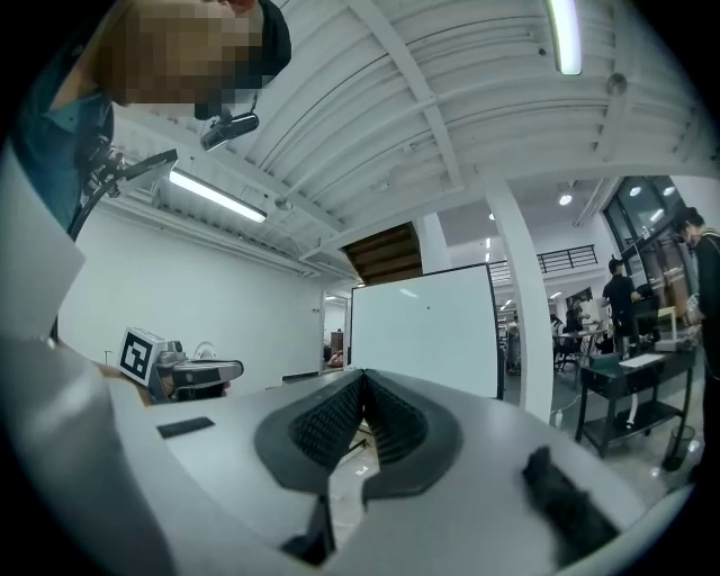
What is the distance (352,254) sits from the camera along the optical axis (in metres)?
2.93

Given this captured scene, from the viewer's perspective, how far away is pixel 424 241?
1.86m

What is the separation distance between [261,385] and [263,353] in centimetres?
56.8

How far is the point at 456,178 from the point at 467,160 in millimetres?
251

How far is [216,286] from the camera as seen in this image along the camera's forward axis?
2.22 metres

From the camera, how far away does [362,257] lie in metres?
2.92

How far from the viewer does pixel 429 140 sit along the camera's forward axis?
1.20 meters

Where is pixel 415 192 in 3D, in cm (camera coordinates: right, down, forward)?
(60.2, -111.2, 178.4)

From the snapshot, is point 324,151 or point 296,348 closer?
point 324,151

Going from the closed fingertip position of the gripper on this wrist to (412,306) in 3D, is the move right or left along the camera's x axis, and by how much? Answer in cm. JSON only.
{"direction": "right", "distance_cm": 37.3}

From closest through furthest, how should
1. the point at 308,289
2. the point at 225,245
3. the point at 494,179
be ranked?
the point at 494,179, the point at 225,245, the point at 308,289

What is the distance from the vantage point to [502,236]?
125.1 centimetres

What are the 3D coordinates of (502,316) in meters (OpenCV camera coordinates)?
(3.468, 0.721, 3.538)

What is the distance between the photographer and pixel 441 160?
140.4 centimetres

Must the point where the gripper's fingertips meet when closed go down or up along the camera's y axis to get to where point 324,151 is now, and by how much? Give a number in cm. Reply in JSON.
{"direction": "up", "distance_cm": 138.2}

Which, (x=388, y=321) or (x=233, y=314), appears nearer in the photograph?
(x=388, y=321)

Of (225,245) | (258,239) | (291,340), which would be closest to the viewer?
(225,245)

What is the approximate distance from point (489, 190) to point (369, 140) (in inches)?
48.72

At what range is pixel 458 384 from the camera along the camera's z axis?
0.93 metres

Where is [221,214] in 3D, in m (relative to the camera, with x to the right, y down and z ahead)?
(-2.215, -1.143, 2.041)

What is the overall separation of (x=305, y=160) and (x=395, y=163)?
0.92 m

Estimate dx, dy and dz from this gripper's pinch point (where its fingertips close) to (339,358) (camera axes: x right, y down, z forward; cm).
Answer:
(-70.7, 196.4, 451.3)

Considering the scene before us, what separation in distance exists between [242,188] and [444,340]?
2.67 m

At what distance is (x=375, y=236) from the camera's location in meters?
2.53

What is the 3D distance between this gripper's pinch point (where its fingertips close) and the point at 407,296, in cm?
124.0

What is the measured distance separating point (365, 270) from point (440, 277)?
1.99m

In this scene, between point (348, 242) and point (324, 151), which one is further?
point (348, 242)
